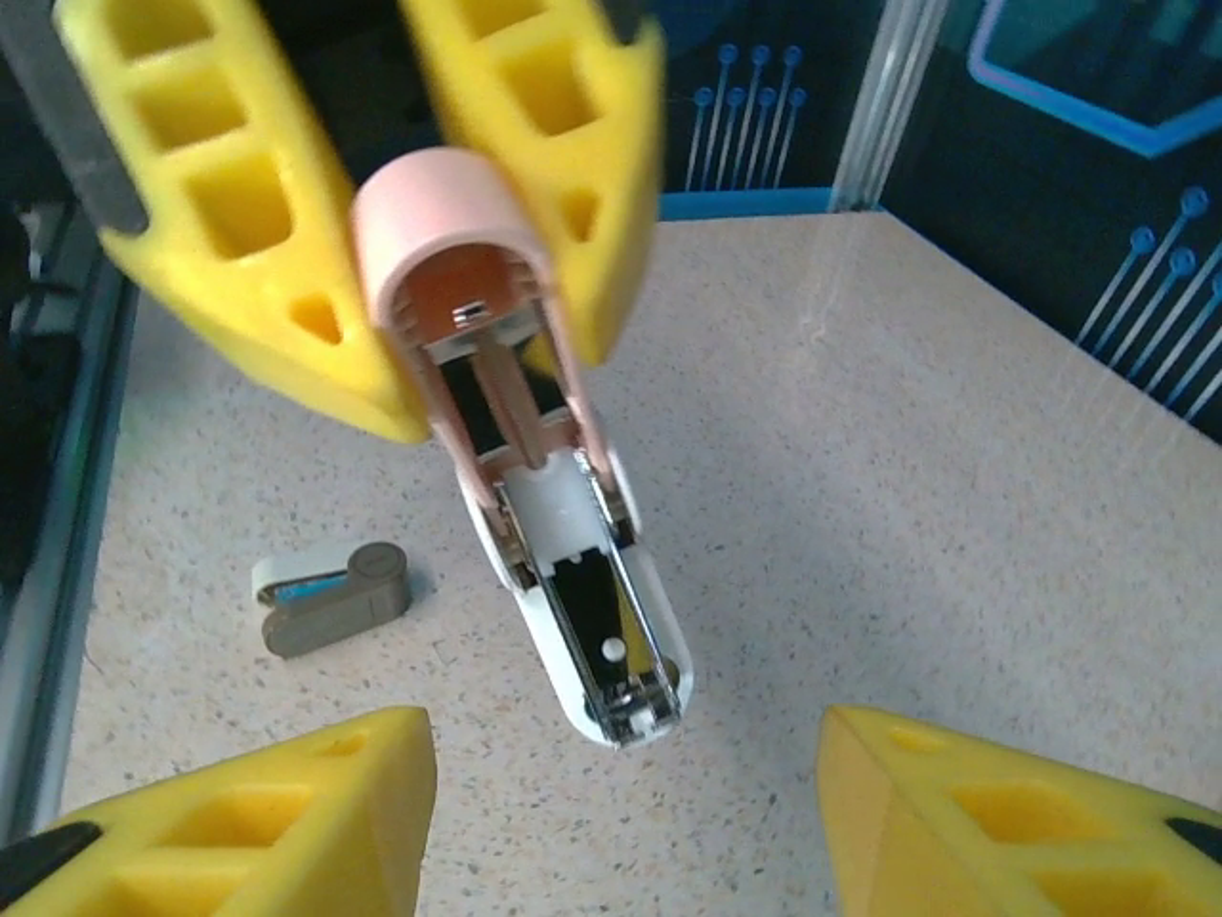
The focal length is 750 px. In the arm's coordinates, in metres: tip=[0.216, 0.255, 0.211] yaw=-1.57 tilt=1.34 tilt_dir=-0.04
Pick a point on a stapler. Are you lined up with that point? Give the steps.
Stapler: at (413, 287)
Going straight down, the gripper lands: below the picture
Gap right in the picture ≈ -0.030 m
Gap up in the picture ≈ 0.031 m
Picture right, in the arm's axes = (cos(yaw), sin(yaw)) = (cos(-1.57), sin(-1.57)) = (0.001, -1.000)
Picture up, in the arm's axes = (-sin(yaw), cos(yaw)) = (1.000, 0.001)
Move = gap right * picture right + gap up * picture up = -0.030 * (0.001, -1.000) + 0.031 * (1.000, 0.001) = (0.031, 0.030) m
Target = tip + move = (0.216, 0.255) + (0.031, 0.030) = (0.247, 0.285) m
Length of the move = sqrt(0.031^2 + 0.030^2) = 0.043 m
Lined up (within 0.02 m)? 0.043 >= 0.02, so no
